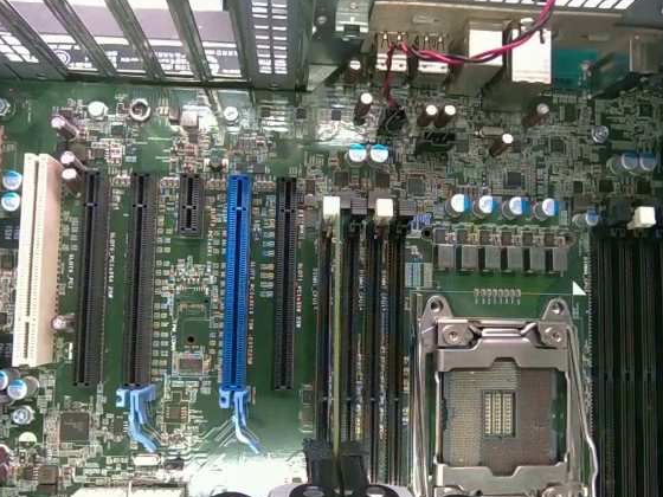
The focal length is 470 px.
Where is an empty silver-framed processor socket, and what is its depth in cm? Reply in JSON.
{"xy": [501, 407], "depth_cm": 20.4}
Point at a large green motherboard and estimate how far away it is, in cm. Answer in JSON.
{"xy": [501, 148], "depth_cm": 20.6}
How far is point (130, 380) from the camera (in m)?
0.19
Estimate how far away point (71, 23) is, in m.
0.17
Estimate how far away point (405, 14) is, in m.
0.18
